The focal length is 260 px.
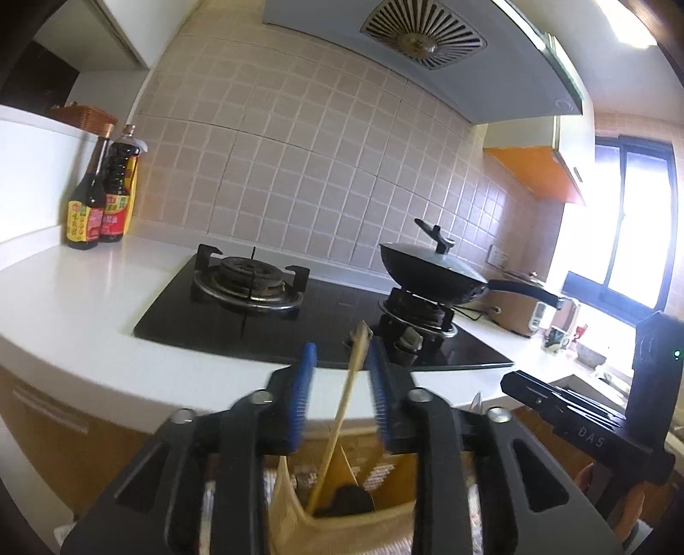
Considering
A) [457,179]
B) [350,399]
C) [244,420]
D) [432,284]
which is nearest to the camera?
[244,420]

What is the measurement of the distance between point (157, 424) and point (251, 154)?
0.694 m

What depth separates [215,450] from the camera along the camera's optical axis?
61 mm

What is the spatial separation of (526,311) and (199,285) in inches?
44.04

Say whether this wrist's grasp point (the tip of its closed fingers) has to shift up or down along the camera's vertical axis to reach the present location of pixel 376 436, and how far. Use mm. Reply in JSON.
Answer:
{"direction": "down", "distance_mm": 87}

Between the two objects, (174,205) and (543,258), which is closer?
(174,205)

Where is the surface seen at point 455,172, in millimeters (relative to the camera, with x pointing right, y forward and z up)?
(444, 889, 432)

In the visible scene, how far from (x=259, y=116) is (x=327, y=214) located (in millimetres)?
372

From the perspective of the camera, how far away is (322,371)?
30.8 cm

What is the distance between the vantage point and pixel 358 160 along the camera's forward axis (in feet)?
2.489

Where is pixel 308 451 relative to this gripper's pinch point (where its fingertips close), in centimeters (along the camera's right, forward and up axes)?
(-2.3, 2.2, -8.2)

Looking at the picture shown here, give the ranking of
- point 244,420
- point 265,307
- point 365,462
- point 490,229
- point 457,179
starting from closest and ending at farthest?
point 244,420, point 365,462, point 265,307, point 457,179, point 490,229

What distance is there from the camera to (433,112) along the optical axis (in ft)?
2.560

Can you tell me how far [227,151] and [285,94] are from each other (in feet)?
0.798

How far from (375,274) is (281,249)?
1.083 ft

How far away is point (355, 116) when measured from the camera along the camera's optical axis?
70.7 centimetres

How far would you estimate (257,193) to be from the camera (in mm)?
692

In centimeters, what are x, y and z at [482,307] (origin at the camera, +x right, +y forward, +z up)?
(65.1, 108.6, -11.5)

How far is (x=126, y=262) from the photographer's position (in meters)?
0.391

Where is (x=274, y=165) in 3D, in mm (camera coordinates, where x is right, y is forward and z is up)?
(-195, 681, 337)

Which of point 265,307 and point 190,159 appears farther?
point 190,159

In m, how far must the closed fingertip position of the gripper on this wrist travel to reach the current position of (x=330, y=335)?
0.287

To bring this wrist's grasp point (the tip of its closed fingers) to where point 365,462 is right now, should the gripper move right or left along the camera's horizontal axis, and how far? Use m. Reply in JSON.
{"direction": "right", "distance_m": 0.021}

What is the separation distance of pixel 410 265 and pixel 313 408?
39.4 cm

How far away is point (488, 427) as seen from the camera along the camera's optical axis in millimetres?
60

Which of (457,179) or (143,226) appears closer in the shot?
(143,226)

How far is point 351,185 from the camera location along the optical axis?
30.57 inches
